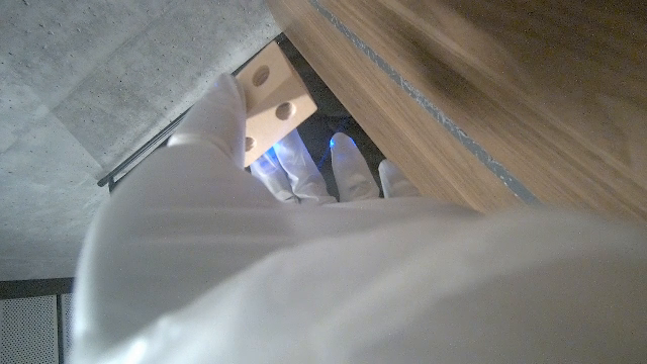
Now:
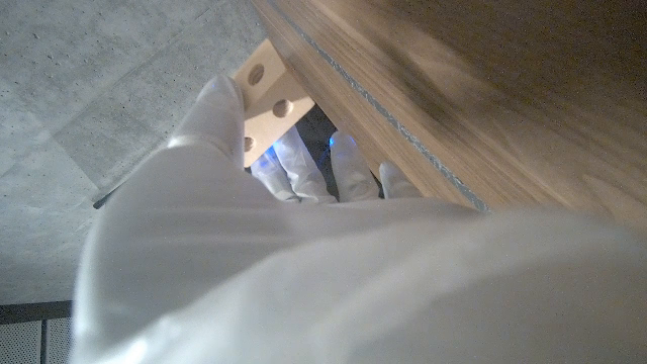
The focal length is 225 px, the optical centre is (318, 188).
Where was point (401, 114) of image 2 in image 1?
[405, 67]
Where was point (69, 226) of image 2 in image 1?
[75, 204]
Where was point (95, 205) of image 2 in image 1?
[99, 183]
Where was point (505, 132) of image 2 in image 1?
[516, 64]
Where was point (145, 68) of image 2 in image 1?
[140, 38]
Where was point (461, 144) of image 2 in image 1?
[468, 88]
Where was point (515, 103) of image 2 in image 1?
[528, 24]
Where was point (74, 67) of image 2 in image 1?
[67, 37]
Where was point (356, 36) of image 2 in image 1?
out of view
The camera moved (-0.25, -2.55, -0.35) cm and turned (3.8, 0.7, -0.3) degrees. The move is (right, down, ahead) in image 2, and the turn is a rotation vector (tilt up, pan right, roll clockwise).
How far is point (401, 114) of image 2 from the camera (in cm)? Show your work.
In image 1: (405, 67)
Lens distortion: small, but non-square pixels can throw off triangulation
Depth by eye ≈ 24.6 cm
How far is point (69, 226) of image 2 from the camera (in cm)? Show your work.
In image 1: (75, 204)
Lens distortion: small
Without the rotation = (75, 204) rotated by (-3.8, -0.7, 0.3) degrees = (67, 218)
Shift in y = 218 - 226 = -8 px, too small to triangulate
Depth by eye ≈ 85.8 cm
